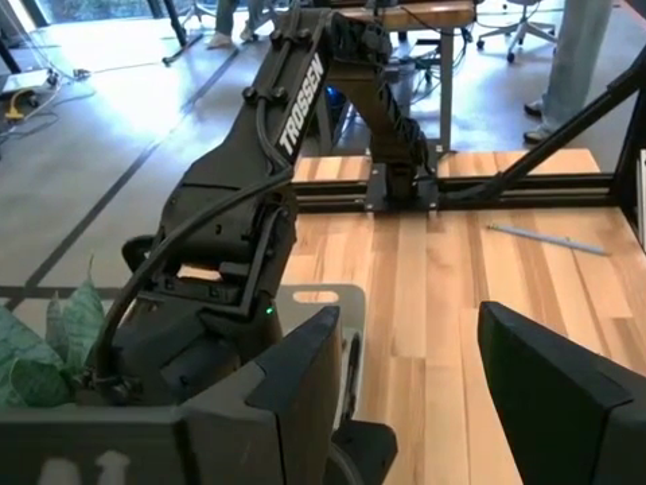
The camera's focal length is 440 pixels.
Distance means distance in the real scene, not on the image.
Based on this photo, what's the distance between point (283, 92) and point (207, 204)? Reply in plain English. The distance is about 10 cm.
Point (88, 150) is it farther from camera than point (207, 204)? yes
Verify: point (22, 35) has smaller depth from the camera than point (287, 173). no
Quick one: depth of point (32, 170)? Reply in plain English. It's about 285 cm away.
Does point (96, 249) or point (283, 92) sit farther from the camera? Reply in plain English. Farther: point (96, 249)
